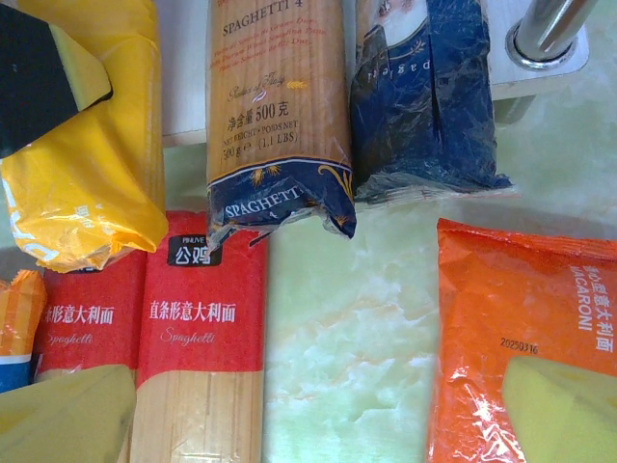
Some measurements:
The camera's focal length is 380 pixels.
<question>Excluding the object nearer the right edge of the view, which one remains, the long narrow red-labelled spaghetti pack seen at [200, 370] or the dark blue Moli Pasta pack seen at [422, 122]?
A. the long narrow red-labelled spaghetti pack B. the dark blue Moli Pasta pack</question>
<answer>A.</answer>
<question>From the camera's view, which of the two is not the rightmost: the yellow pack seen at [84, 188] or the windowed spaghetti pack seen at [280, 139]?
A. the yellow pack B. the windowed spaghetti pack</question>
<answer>A.</answer>
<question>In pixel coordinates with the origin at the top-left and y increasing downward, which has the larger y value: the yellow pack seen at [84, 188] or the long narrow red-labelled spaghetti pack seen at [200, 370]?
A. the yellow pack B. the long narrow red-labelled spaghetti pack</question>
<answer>B.</answer>
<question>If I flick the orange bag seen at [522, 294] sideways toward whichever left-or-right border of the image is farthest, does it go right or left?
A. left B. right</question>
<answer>A.</answer>
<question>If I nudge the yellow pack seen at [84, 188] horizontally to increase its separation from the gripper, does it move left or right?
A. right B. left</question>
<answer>B.</answer>
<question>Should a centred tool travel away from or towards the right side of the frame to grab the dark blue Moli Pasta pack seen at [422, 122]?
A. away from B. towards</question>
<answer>B.</answer>
